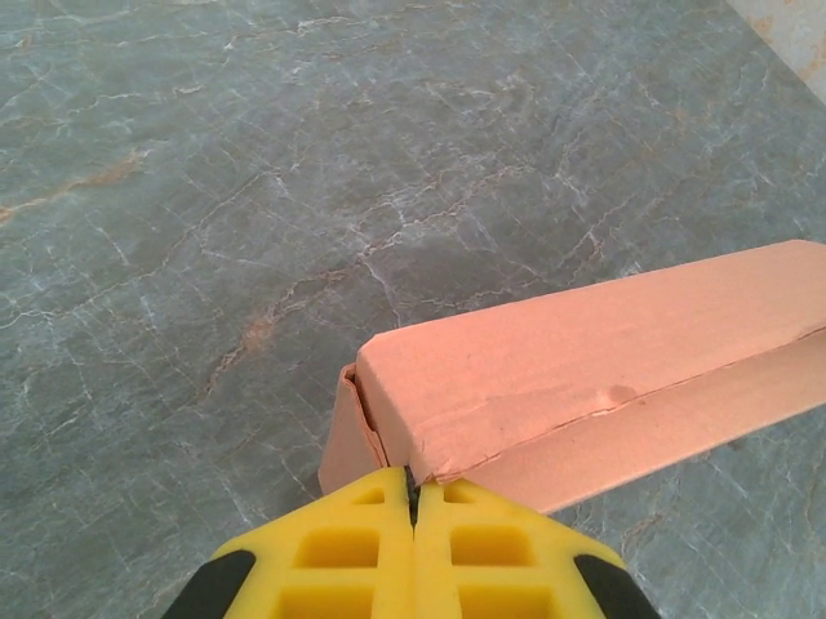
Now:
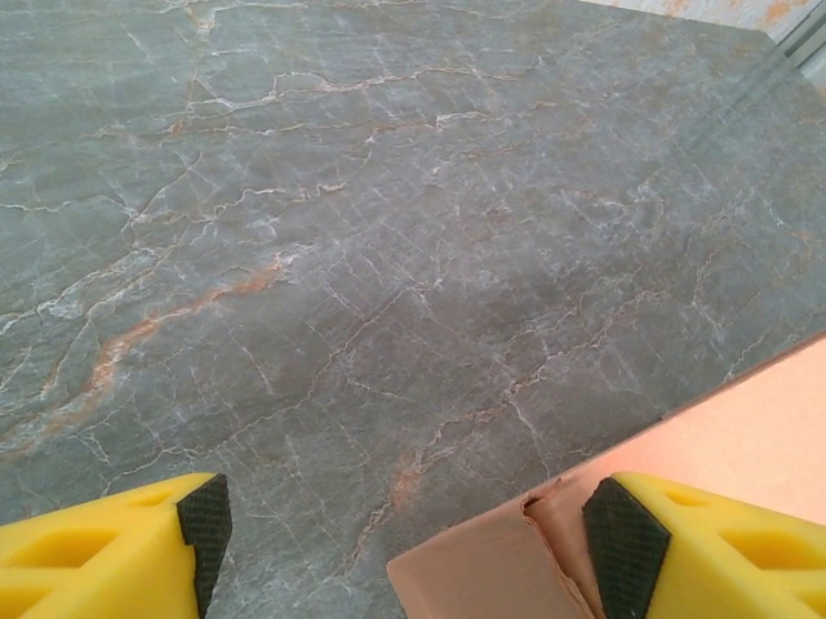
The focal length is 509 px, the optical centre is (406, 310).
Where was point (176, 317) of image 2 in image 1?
[31, 206]
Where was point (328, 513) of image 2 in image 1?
[182, 357]
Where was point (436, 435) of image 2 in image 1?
[289, 292]
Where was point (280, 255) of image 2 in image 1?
[135, 150]
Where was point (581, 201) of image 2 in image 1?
[446, 91]
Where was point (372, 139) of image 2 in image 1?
[230, 46]
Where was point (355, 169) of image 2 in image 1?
[212, 73]
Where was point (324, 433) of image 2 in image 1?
[179, 294]
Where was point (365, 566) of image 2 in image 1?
[218, 397]
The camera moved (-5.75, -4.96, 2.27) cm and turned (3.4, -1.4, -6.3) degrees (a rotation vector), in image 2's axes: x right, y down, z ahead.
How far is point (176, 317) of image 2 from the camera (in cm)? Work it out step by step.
Same point in image 1: (31, 206)
Lens distortion: small
Corrected for the turn = (31, 206) rotated by (-3.4, 1.4, 6.3) degrees = (66, 200)
Disparity in y = 200 - 317 = -117 px
Pixels from centre = 200 - 310 = -110 px
Depth = (focal length * move down - pixels from centre * move ahead) / disparity = (509 * (-4.96) - (-110) * 2.27) / (-117) = (-2524.64 - (-249.7)) / (-117) = -2274.94 / (-117) = 19.4 cm
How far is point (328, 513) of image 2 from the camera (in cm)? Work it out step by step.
Same point in image 1: (182, 357)
Lens distortion: small
Corrected for the turn = (182, 357) rotated by (-3.4, 1.4, 6.3) degrees = (190, 363)
Disparity in y = 363 - 513 = -150 px
Pixels from centre = 363 - 310 = 53 px
Depth = (focal length * move down - pixels from centre * move ahead) / disparity = (509 * (-4.96) - 53 * 2.27) / (-150) = (-2524.64 - 120.31) / (-150) = -2644.95 / (-150) = 17.6 cm
